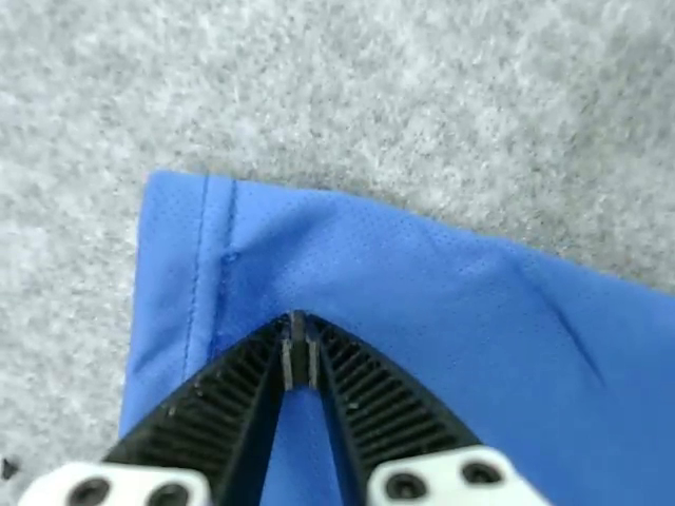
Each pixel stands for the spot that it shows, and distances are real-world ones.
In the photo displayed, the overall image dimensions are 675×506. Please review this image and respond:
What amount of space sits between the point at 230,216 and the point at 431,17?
6.3 centimetres

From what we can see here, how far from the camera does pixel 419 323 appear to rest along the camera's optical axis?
11.7cm

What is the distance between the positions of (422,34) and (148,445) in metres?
0.098

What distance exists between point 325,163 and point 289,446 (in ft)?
0.231

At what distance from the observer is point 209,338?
0.115 metres

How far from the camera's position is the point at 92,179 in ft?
0.364

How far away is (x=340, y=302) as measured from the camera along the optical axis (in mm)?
116

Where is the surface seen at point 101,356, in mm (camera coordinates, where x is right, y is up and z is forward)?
(-55, -27, 118)

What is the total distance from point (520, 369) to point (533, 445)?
0.067 ft

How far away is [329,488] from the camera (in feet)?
0.401

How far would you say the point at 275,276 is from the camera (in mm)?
114

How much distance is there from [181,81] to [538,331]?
103mm

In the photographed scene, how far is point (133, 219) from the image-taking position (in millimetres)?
112

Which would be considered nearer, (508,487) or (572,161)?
(508,487)

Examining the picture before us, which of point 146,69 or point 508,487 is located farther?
point 146,69

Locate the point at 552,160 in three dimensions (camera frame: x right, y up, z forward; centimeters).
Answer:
(5.3, 2.0, 11.3)

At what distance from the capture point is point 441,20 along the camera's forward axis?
107 millimetres

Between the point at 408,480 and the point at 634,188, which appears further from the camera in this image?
the point at 634,188

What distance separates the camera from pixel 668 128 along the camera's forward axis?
0.111m

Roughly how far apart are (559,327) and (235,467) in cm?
8.4

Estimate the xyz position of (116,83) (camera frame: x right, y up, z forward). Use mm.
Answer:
(-47, 36, 108)
